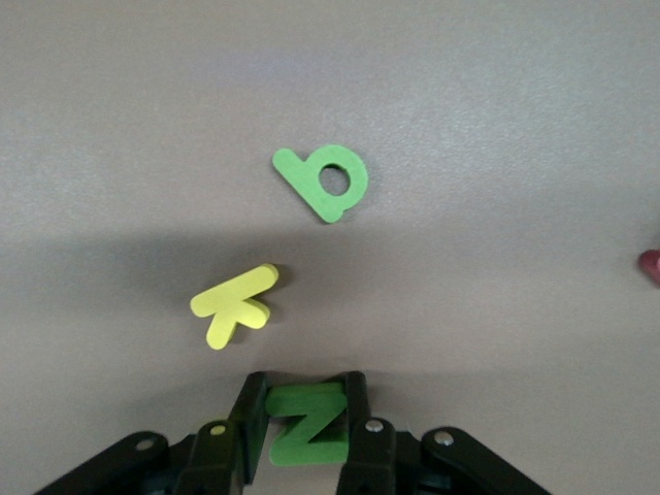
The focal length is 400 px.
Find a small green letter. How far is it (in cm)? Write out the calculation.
Position in the image: (301, 174)
Edge pixels: (299, 194), (348, 148)
Span in the image = √((348 - 299)² + (194 - 148)²) = 67 px
True span ≈ 2.3 cm
Depth = focal length · true span / span in the image = 400 · 2.3 / 67 = 13.7 cm
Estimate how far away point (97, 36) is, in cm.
14.2
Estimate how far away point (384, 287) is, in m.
0.151
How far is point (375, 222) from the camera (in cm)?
14.8
